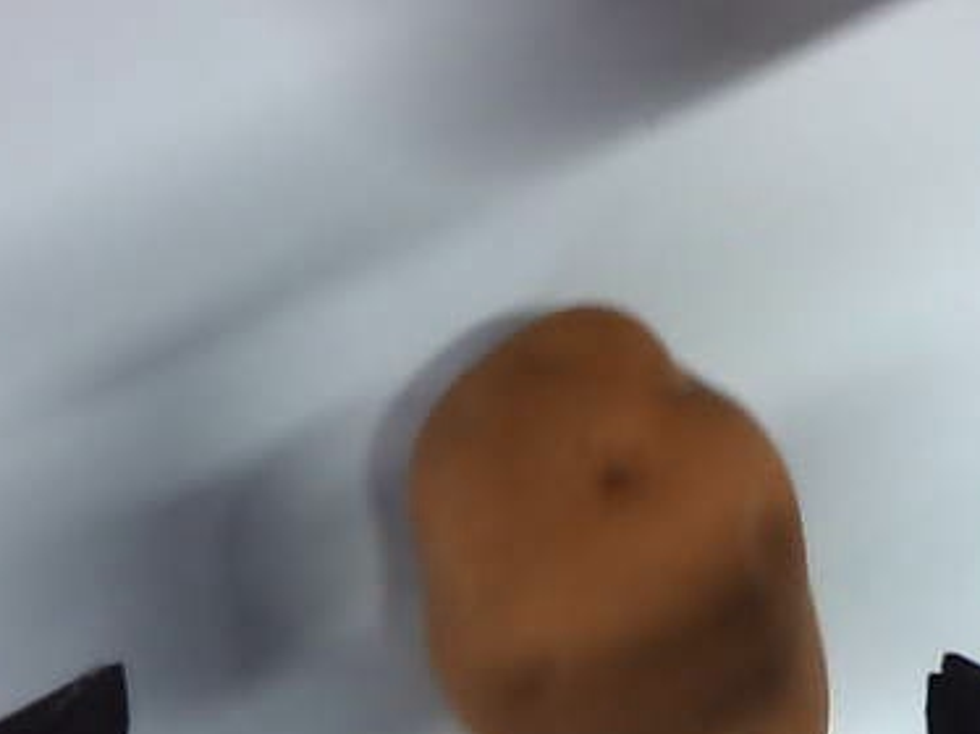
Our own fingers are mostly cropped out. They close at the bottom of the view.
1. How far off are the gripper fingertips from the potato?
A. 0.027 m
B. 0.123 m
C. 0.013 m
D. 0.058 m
D. 0.058 m
